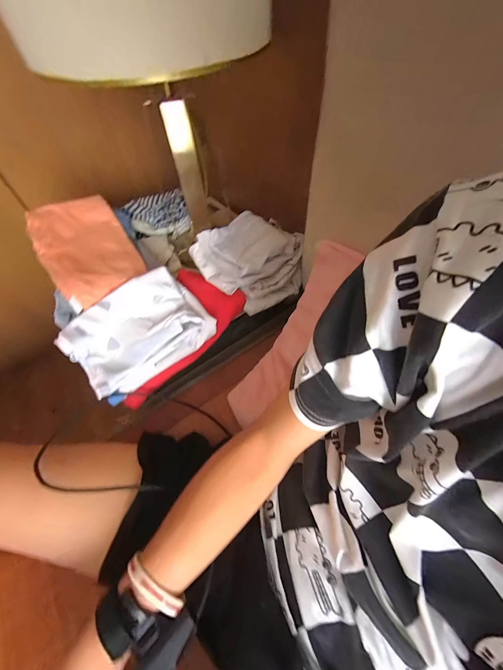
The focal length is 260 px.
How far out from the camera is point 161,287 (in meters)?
0.50

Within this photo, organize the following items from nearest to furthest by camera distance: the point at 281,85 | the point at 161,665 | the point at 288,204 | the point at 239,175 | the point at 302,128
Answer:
the point at 161,665
the point at 281,85
the point at 302,128
the point at 239,175
the point at 288,204

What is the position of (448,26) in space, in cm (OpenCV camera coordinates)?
(13.5, -21.2, 18.0)

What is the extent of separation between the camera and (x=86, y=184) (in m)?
1.01

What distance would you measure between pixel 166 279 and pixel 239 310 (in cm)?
16.2

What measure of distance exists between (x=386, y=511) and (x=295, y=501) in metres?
0.10

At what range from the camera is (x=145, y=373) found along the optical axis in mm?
455

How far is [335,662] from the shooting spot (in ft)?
0.73

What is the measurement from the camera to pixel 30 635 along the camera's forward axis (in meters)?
0.38

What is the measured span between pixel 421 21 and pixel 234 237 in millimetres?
475

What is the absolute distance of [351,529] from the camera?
250 mm

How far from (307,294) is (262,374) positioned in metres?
0.17

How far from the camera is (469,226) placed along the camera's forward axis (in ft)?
0.44

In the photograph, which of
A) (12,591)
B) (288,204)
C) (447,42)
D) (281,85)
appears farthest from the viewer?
(288,204)

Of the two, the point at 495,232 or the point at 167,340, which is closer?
the point at 495,232

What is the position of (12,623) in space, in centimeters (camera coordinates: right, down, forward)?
(-34.7, 41.9, 38.1)

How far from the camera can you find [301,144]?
646mm

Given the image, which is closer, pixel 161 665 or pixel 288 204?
pixel 161 665

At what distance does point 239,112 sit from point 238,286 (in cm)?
40.3

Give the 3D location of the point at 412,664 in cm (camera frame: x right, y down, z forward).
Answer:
(12.4, 25.3, 20.1)

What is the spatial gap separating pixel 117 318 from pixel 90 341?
6.0 cm

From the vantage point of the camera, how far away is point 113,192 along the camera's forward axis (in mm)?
1077
